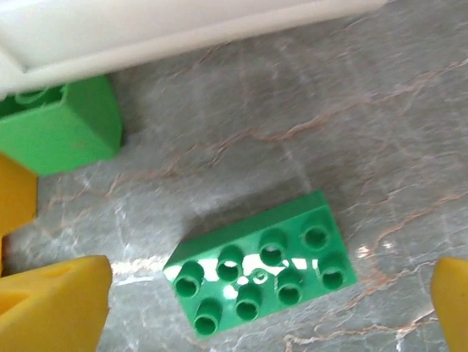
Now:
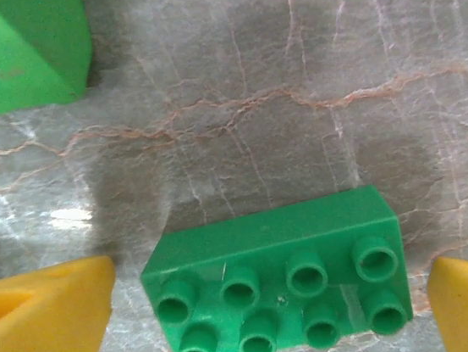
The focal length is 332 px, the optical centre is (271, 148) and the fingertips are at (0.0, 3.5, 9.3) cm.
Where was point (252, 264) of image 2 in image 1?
[234, 250]
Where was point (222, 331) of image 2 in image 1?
[224, 304]
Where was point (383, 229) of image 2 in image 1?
[319, 214]
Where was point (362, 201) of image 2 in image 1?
[307, 199]
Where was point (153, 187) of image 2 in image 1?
[168, 210]
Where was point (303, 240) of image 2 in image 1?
[265, 229]
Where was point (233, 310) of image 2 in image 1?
[226, 283]
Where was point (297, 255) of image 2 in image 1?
[263, 240]
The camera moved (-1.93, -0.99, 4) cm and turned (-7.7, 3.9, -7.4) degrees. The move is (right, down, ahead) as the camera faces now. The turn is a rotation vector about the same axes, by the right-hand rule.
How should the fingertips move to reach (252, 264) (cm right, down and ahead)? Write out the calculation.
In image 1: (234, 250)
Lens distortion: small
Corrected for the turn = (234, 250) rotated by (7.7, -3.9, 7.4) degrees = (203, 197)
Disparity in y = 197 - 264 = -67 px
Pixels from centre = 197 - 148 = 49 px
Depth = (focal length * move down - pixels from centre * move ahead) / disparity = (332 * (-0.99) - 49 * 4) / (-67) = (-328.68 - 196) / (-67) = -524.68 / (-67) = 7.8 cm
Right of the camera = (x - centre x) * depth / focal length = (252 - 271) * 7.8 / 332 = -0.4 cm
Down from the camera = (y - centre y) * depth / focal length = (264 - 148) * 7.8 / 332 = 2.7 cm
From the fingertips = (right, down, depth) - fingertips = (-0.4, 2.7, 7.8) - (0.0, 3.5, 9.3) = (-0.4, -0.8, -1.5) cm
Between the fingers? maybe
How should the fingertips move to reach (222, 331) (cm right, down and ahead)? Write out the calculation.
In image 1: (224, 304)
Lens distortion: small
Corrected for the turn = (224, 304) rotated by (7.7, -3.9, 7.4) degrees = (187, 246)
Disparity in y = 246 - 331 = -85 px
Pixels from centre = 246 - 148 = 98 px
Depth = (focal length * move down - pixels from centre * move ahead) / disparity = (332 * (-0.99) - 98 * 4) / (-85) = (-328.68 - 392) / (-85) = -720.68 / (-85) = 8.5 cm
Right of the camera = (x - centre x) * depth / focal length = (222 - 271) * 8.5 / 332 = -1.3 cm
Down from the camera = (y - centre y) * depth / focal length = (331 - 148) * 8.5 / 332 = 4.7 cm
From the fingertips = (right, down, depth) - fingertips = (-1.3, 4.7, 8.5) - (0.0, 3.5, 9.3) = (-1.3, 1.2, -0.8) cm
Between the fingers? yes
